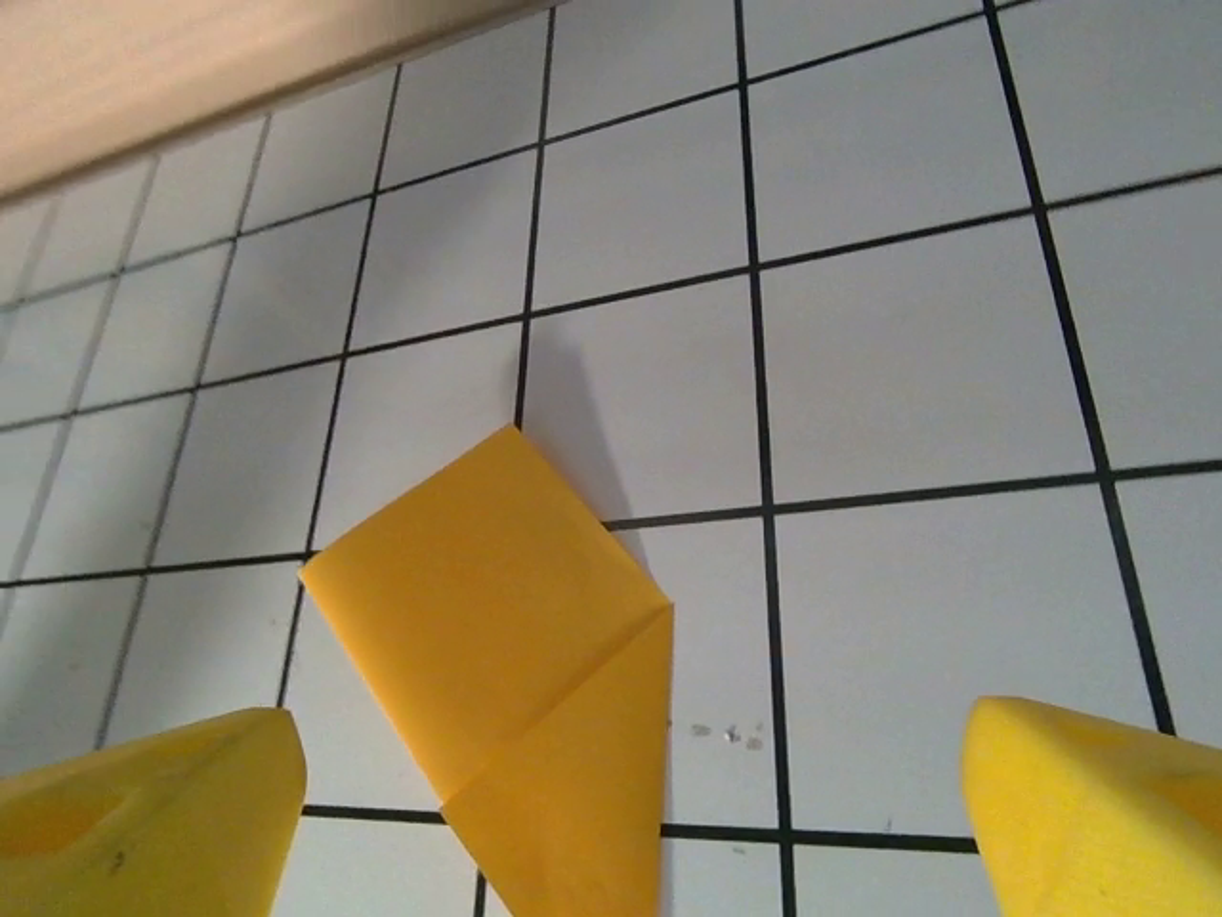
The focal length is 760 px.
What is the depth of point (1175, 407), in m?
0.221
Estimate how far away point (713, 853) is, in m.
0.223
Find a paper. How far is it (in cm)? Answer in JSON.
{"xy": [506, 635], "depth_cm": 25.6}
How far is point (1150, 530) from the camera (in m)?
0.212
